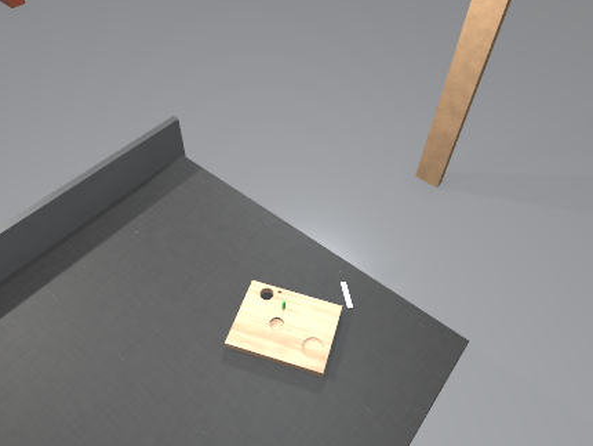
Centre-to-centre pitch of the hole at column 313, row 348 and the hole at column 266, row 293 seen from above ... 16.6 centimetres
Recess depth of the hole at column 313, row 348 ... 0.4 centimetres
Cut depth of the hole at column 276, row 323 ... 0.9 centimetres
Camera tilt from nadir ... 38 degrees
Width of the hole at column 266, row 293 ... 3.2 centimetres
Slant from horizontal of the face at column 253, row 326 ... 0 degrees
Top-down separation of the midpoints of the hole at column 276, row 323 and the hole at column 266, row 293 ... 7.8 centimetres
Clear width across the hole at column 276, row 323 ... 3.3 centimetres
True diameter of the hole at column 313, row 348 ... 4.8 centimetres
